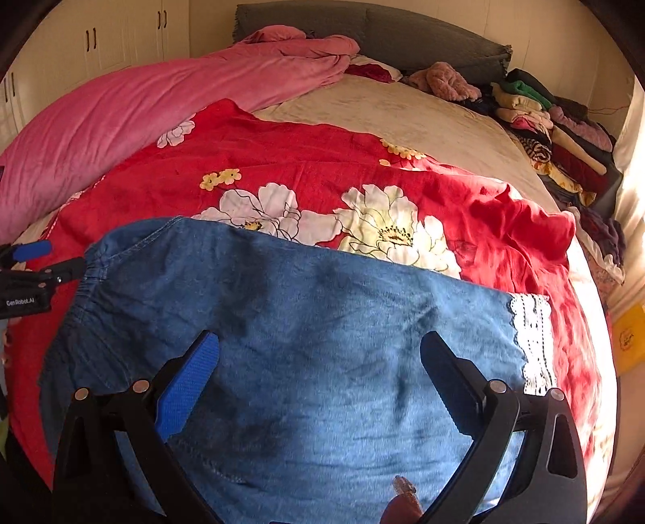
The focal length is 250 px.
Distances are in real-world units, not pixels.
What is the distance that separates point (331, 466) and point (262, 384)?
0.070m

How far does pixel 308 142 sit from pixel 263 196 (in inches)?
5.98

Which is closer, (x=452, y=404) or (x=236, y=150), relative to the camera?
(x=452, y=404)

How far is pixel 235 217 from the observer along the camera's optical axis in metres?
0.239

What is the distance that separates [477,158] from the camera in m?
0.512

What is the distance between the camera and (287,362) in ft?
0.529

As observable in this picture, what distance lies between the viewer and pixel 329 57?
0.929 meters

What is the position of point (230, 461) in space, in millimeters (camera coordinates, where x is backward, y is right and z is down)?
(-106, -53, 117)

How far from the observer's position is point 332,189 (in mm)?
280

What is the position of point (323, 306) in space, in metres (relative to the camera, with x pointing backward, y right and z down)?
(-0.186, 0.002, 0.032)

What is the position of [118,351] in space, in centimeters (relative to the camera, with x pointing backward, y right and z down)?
(-14.1, -16.3, 7.0)

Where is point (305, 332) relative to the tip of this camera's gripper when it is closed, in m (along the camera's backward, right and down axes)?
(-0.046, -0.012, 0.012)

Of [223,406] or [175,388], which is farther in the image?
[223,406]

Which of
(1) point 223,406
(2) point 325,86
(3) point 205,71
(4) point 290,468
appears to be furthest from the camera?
(2) point 325,86

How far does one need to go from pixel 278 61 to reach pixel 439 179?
0.727m

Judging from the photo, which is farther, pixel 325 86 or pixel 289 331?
pixel 325 86

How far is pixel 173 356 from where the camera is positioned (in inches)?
5.69

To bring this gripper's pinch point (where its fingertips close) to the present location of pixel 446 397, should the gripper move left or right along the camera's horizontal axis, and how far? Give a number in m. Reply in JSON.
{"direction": "right", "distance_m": 0.050}

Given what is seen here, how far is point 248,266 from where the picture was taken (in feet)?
0.634

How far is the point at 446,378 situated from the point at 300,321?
116 millimetres

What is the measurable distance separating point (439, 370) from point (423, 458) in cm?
9.2

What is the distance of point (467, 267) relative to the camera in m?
0.243

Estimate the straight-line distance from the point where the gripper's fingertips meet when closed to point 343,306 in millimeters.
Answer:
61

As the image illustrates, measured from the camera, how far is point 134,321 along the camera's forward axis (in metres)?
0.152

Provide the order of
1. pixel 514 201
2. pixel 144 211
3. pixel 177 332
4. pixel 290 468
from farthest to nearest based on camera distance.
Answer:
1. pixel 514 201
2. pixel 144 211
3. pixel 177 332
4. pixel 290 468

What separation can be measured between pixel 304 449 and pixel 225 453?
0.159 feet

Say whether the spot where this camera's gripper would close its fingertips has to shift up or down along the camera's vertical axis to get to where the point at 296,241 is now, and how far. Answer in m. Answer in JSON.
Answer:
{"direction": "up", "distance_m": 0.058}
